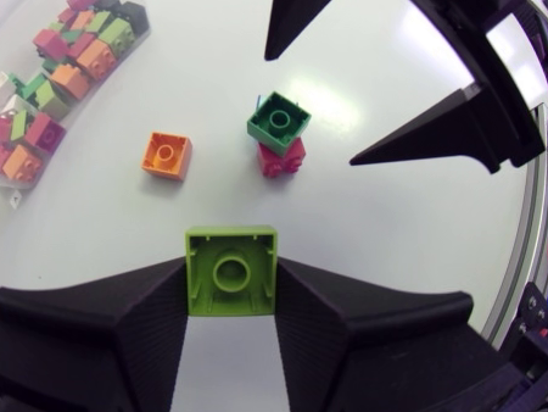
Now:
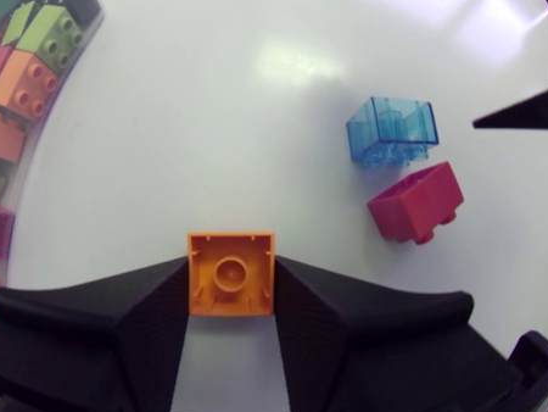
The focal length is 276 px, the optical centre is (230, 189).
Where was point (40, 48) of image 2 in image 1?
[113, 42]
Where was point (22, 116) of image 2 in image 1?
[92, 75]
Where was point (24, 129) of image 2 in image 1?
[90, 83]
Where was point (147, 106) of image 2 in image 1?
[159, 88]
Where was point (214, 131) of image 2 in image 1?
[188, 106]
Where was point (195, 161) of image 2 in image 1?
[174, 119]
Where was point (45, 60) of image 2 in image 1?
[113, 50]
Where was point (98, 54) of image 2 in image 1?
[141, 54]
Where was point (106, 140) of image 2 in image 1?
[134, 100]
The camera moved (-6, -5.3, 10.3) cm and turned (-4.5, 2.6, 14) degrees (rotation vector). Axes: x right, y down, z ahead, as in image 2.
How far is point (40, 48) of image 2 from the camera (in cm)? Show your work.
Match in image 1: (113, 42)
Lens distortion: too large to triangulate
Depth ~ 10.5 cm
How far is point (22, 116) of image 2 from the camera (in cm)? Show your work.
Match in image 1: (92, 75)
Lens distortion: too large to triangulate
Depth ~ 11.2 cm
